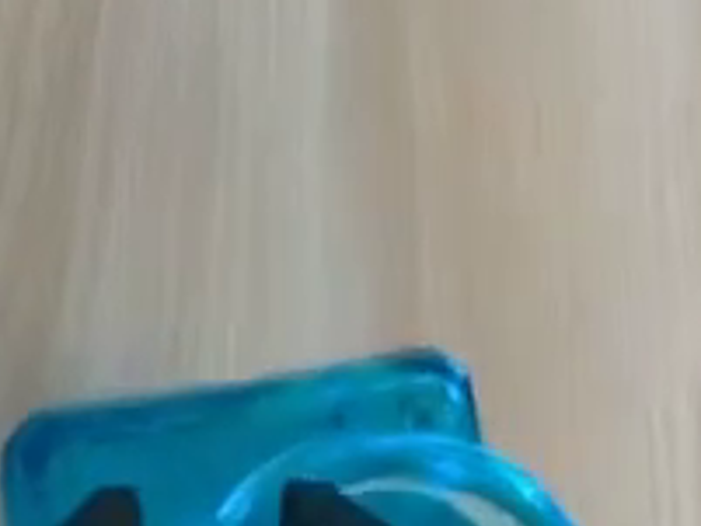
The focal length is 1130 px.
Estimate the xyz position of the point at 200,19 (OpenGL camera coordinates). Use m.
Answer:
(-0.035, 0.056, -0.264)

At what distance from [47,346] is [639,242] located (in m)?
0.147

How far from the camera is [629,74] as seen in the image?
0.305m

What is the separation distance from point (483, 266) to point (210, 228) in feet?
0.215

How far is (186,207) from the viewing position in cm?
25.2

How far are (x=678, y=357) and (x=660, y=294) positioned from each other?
16mm

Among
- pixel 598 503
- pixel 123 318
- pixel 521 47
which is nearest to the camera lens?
pixel 123 318

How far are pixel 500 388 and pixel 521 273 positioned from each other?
0.028 metres

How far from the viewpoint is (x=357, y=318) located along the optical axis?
0.262 meters

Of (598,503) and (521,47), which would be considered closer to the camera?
(598,503)

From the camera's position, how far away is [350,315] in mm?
261

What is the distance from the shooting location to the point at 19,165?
240mm

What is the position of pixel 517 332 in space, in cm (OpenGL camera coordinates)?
(3.7, -1.7, -27.6)

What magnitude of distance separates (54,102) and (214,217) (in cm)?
4.4

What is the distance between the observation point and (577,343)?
28.1 cm

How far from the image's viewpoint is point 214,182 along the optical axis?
256 millimetres

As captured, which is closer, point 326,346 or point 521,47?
point 326,346

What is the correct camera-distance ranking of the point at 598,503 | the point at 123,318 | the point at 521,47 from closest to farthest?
the point at 123,318, the point at 598,503, the point at 521,47

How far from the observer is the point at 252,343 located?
251 mm

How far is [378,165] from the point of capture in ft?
0.895

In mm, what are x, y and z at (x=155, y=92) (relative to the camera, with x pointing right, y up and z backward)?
(-44, 39, -256)

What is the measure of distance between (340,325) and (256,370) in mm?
23
